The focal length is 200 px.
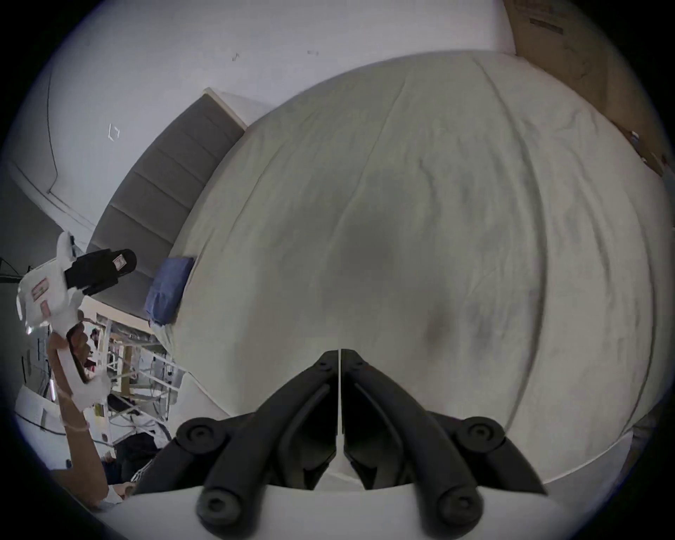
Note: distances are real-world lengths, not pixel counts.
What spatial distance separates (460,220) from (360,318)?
13.4 cm

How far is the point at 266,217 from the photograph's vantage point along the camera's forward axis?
1.044 ft

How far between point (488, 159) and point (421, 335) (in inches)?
8.54

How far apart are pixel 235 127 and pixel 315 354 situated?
4.082 ft

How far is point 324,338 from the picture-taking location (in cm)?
18.7

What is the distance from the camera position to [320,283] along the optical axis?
0.21m

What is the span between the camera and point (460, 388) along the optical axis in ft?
0.38

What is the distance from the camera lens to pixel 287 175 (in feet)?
1.13

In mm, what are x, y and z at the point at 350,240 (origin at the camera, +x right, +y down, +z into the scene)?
(14, -32, 216)

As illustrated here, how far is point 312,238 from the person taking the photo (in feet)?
0.81

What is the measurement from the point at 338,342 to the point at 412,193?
0.17m

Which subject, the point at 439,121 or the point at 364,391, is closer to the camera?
the point at 364,391

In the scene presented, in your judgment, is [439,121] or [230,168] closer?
[439,121]

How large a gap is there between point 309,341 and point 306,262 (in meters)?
0.09

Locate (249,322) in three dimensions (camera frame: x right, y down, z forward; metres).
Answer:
(-0.118, 0.069, 0.246)

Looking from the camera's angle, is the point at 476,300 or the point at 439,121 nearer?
the point at 476,300

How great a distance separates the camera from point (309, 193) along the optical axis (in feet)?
0.94

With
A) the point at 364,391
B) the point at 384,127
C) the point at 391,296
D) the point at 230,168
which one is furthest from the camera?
the point at 230,168

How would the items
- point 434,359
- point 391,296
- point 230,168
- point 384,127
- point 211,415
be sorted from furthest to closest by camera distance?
point 230,168 → point 384,127 → point 211,415 → point 391,296 → point 434,359

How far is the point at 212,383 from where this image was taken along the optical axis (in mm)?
240

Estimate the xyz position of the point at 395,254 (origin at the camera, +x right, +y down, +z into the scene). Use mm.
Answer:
(56, -15, 185)

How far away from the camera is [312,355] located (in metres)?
0.18

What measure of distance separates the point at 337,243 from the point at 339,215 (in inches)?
1.61
